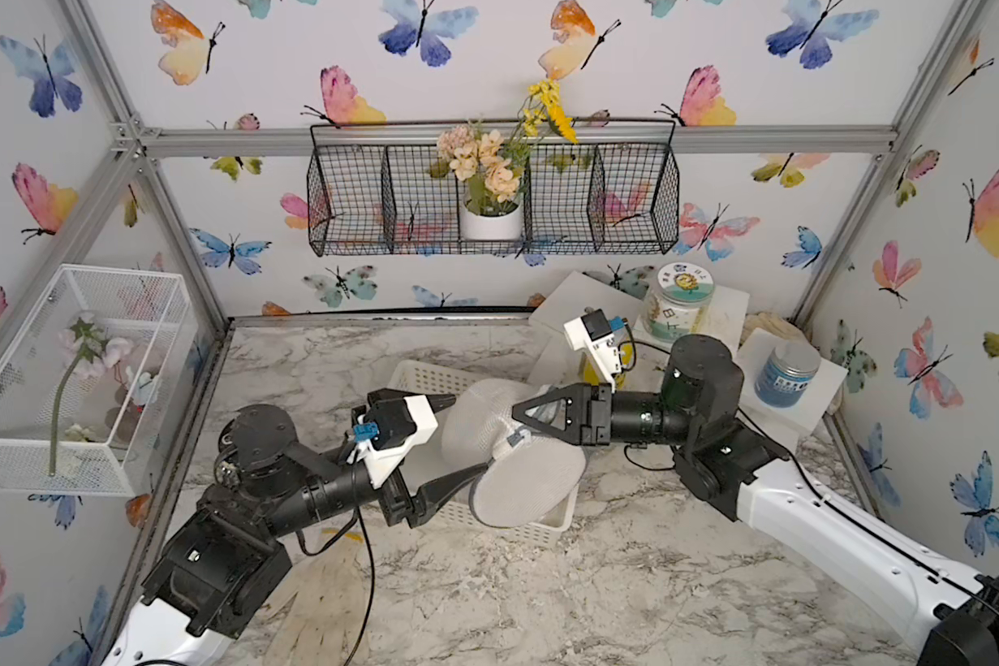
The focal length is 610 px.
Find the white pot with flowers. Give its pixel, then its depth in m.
(486, 164), 0.824 m
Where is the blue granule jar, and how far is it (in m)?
(781, 381), 0.862 m
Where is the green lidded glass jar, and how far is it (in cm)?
(683, 287), 83.6 cm
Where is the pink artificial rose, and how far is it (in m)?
(86, 349), 0.756 m
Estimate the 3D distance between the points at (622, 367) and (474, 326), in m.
0.611
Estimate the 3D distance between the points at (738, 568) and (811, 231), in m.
0.630
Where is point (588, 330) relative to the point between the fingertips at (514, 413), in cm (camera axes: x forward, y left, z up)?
-0.9, -8.0, 9.1
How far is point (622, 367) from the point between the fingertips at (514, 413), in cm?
12.9
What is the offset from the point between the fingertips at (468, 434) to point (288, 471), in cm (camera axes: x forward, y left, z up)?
-12.1, 13.5, -1.8
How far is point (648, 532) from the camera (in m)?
0.953
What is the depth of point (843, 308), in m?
1.197
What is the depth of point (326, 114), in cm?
95.7
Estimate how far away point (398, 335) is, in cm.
122.9
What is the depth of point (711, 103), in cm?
94.7
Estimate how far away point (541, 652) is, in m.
0.839
